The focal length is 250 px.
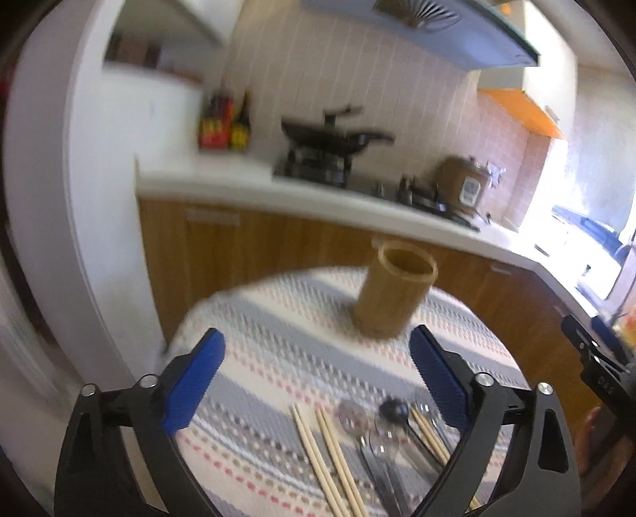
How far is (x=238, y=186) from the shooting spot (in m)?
0.51

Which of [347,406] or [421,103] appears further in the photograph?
[421,103]

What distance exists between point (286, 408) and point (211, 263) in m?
0.49

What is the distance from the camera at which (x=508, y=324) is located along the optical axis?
0.86 meters

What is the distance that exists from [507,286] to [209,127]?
135.2 centimetres

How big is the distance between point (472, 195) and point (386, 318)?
35.98 inches

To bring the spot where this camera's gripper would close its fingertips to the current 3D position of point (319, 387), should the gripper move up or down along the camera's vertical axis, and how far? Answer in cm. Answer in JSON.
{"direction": "down", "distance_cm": 11.7}

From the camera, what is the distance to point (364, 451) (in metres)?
0.21

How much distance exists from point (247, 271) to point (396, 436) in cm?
54.4

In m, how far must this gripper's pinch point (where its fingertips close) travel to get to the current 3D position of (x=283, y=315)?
0.24

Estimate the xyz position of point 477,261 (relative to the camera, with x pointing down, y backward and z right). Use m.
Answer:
(-0.006, -0.712, 0.549)

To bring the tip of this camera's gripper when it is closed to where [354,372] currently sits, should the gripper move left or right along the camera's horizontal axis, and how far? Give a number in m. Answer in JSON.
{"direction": "right", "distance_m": 0.050}

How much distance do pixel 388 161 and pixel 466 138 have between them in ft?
1.66

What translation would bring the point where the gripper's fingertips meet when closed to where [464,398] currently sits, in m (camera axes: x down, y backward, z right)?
(0.009, 0.071, 0.048)

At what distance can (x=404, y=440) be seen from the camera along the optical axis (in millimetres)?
224

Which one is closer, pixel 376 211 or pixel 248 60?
pixel 376 211

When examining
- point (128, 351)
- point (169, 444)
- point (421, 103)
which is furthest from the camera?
point (421, 103)

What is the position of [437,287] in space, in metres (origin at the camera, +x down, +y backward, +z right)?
(0.081, -0.761, 0.407)

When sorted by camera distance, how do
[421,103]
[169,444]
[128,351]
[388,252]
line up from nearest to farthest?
[169,444] < [388,252] < [128,351] < [421,103]

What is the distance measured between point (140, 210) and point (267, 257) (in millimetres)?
376

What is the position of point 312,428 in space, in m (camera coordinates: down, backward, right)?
(0.181, -0.227, -0.006)

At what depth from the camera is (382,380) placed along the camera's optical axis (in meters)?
0.30

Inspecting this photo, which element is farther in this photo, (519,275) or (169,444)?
(519,275)

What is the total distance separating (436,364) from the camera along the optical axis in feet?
0.27

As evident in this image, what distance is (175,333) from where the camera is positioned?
0.76 m

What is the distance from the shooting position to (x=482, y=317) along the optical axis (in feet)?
2.93

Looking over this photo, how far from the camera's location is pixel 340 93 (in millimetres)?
892
